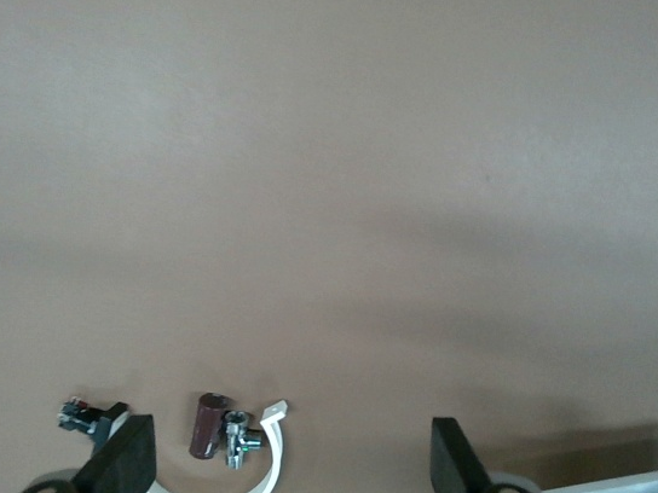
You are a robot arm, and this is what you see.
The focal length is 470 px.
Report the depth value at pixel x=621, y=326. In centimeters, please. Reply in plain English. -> The estimated depth of pixel x=621, y=326 from the camera is 48.9 centimeters.
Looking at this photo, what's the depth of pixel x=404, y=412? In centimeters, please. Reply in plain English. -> Along the camera's viewing axis, pixel x=404, y=412 is 49.5 centimeters out.
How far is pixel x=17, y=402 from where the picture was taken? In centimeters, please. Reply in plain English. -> From where the picture was taken, pixel x=17, y=402 is about 47.4 centimeters away.
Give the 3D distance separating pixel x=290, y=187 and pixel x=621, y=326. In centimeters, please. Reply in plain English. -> As the crow flies, pixel x=290, y=187 to pixel x=621, y=326 is 37.2 centimeters.
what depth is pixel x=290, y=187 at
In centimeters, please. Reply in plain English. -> In this image, the depth of pixel x=290, y=187 is roughly 44.8 centimeters.
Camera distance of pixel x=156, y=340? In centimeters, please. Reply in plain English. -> The z-distance from the camera to pixel x=156, y=340 is 46.9 centimeters.
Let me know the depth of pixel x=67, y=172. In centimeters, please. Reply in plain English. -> Measured from the camera, pixel x=67, y=172 is 43.7 centimeters away.
